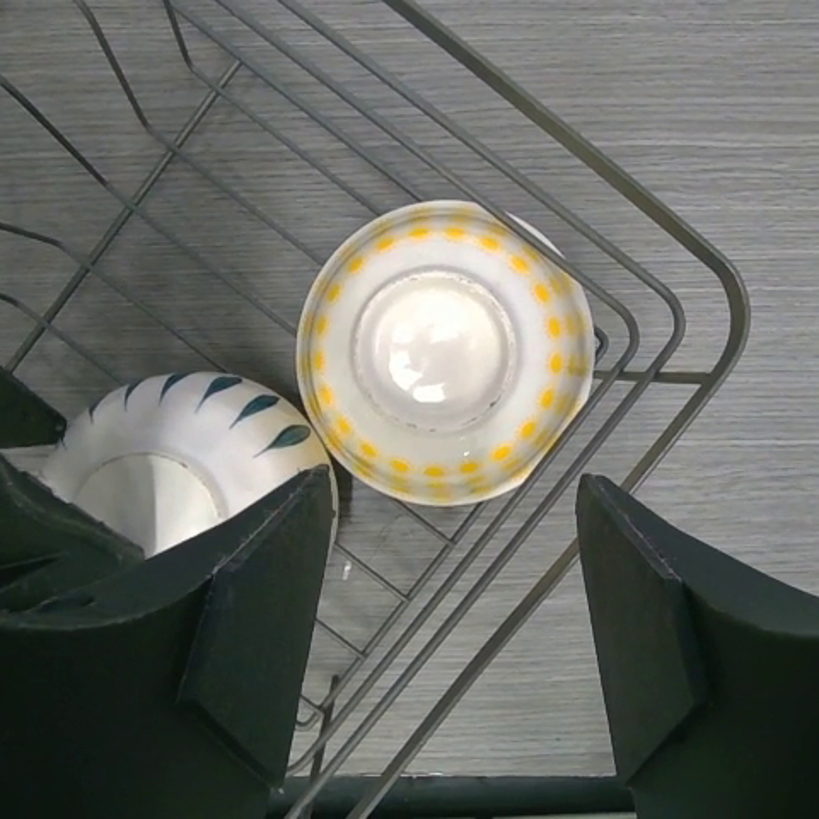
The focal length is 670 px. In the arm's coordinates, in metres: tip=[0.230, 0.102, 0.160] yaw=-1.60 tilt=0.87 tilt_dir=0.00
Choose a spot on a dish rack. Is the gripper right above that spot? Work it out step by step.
Dish rack: at (268, 67)
Where the gripper would land: (462, 459)
Error right in the picture ≈ -0.089 m
Error up in the picture ≈ 0.167 m
Picture right, in the arm's axes = (cos(yaw), sin(yaw)) = (cos(-1.60), sin(-1.60)) = (-0.029, -1.000)
Picture up, in the arm's axes = (-sin(yaw), cos(yaw)) = (1.000, -0.029)
Move = error right × picture right + error up × picture up = -0.089 × (-0.029, -1.000) + 0.167 × (1.000, -0.029) = (0.170, 0.084) m
New position = tip + move = (0.230, 0.102) + (0.170, 0.084) = (0.400, 0.186) m
Length of the move = √(0.170² + 0.084²) = 0.190 m
Lined up (within 0.02 m)? 0.190 ≥ 0.02, so no
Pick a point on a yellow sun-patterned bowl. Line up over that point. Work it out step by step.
Yellow sun-patterned bowl: at (447, 340)
Where the gripper would land: (462, 459)
Error right in the picture ≈ -0.005 m
Error up in the picture ≈ 0.040 m
Picture right, in the arm's axes = (cos(yaw), sin(yaw)) = (cos(-1.60), sin(-1.60)) = (-0.029, -1.000)
Picture up, in the arm's axes = (-sin(yaw), cos(yaw)) = (1.000, -0.029)
Move = error right × picture right + error up × picture up = -0.005 × (-0.029, -1.000) + 0.040 × (1.000, -0.029) = (0.040, 0.004) m
New position = tip + move = (0.230, 0.102) + (0.040, 0.004) = (0.270, 0.106) m
Length of the move = √(0.040² + 0.004²) = 0.040 m
Lined up to begin with (within 0.02 m)? 0.040 ≥ 0.02, so no
